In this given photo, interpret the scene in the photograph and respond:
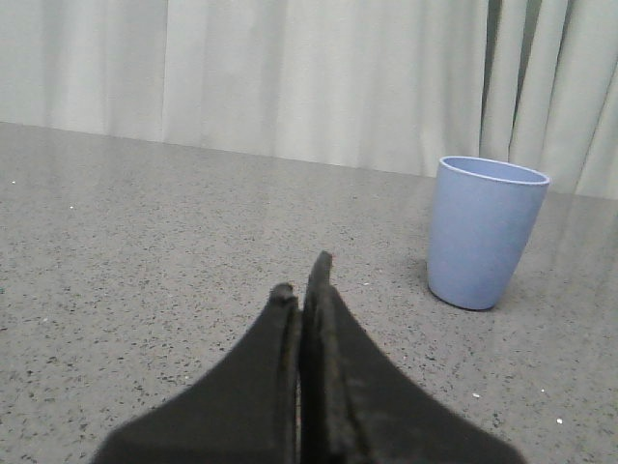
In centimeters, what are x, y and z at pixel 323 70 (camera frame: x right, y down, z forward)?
(2.2, -22.0, 74.5)

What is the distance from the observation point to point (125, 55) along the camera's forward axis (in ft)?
2.410

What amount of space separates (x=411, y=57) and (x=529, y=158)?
26.6 centimetres

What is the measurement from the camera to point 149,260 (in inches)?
14.83

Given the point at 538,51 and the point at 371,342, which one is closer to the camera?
the point at 371,342

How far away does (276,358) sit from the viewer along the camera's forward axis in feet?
0.268

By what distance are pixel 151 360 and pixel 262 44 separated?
57.7cm

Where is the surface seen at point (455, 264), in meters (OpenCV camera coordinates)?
(0.109, 0.040, 0.355)

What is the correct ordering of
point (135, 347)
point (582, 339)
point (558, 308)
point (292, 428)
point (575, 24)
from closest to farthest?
point (292, 428) < point (135, 347) < point (582, 339) < point (558, 308) < point (575, 24)

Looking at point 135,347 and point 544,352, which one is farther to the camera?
point 544,352

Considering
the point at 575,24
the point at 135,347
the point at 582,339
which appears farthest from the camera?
the point at 575,24

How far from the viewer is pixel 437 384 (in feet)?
0.902

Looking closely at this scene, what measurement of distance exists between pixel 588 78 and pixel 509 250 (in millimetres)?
565

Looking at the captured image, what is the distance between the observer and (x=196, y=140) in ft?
2.567

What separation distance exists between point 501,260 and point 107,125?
65.8 cm

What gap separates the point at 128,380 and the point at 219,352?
0.168ft

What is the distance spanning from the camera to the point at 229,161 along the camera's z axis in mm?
726

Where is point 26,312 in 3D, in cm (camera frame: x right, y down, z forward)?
(-17.2, 6.2, 29.0)

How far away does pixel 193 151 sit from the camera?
758 millimetres

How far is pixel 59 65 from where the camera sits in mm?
742

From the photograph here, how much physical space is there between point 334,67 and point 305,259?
0.423 m

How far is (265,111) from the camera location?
767mm

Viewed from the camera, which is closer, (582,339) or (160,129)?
(582,339)
